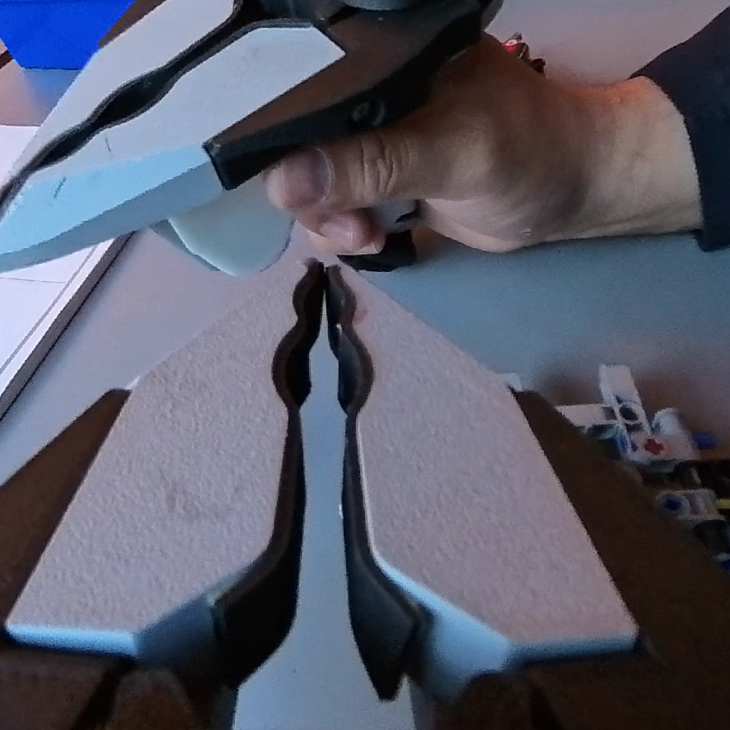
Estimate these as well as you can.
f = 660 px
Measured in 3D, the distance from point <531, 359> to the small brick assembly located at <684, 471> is 68 mm.
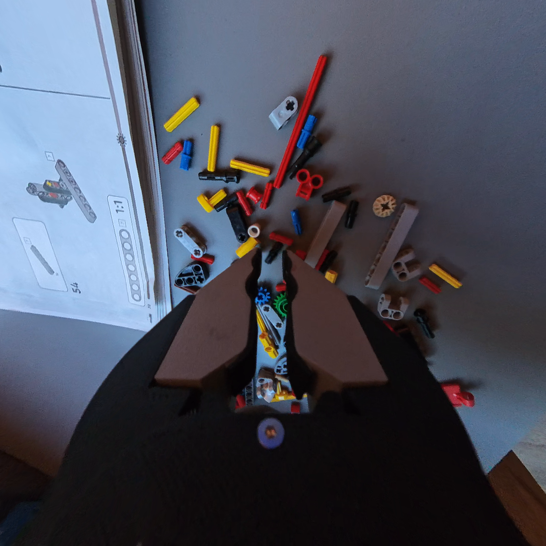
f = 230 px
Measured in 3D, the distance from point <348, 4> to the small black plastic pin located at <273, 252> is 123 mm.
